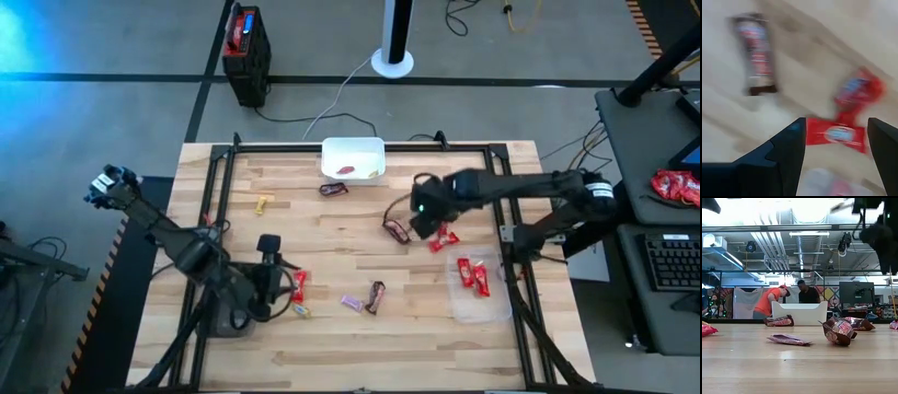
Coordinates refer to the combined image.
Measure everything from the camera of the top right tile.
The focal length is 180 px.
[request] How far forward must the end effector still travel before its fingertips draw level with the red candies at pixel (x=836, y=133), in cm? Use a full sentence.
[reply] Depth-wise, along the approach, the red candies at pixel (x=836, y=133) lies in front of the fingers by 10.8 centimetres.
